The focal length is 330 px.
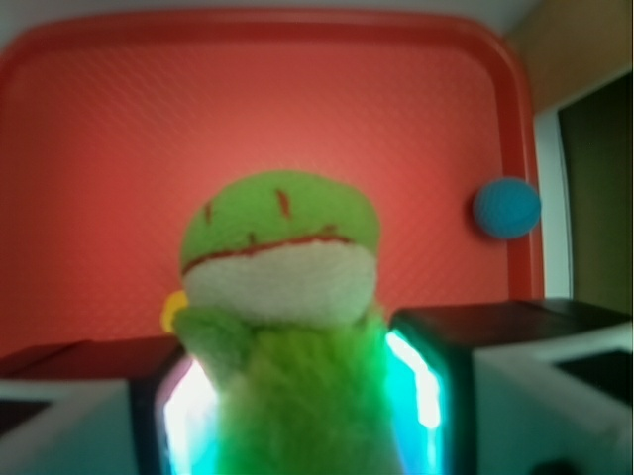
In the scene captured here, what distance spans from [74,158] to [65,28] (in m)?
0.101

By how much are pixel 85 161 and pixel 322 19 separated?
0.639 ft

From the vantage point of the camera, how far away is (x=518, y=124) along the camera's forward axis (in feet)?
0.735

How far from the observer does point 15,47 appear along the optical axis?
0.216m

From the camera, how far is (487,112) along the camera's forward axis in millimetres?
235

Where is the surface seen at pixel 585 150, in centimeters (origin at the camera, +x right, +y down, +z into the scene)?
(21.2, -6.8, 22.4)

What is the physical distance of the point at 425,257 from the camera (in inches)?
8.94

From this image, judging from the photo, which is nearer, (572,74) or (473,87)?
(572,74)

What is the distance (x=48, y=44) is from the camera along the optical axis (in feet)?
0.722

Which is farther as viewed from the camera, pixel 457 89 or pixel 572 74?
pixel 457 89

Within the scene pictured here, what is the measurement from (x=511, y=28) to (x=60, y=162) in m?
0.344

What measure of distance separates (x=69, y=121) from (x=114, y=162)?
0.156 feet

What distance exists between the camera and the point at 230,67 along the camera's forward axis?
0.748 ft

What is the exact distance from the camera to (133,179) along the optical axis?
0.725 ft

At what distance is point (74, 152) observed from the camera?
22.0 centimetres

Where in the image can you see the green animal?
(279,296)

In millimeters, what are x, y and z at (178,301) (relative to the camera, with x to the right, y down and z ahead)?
(-75, 36, 200)
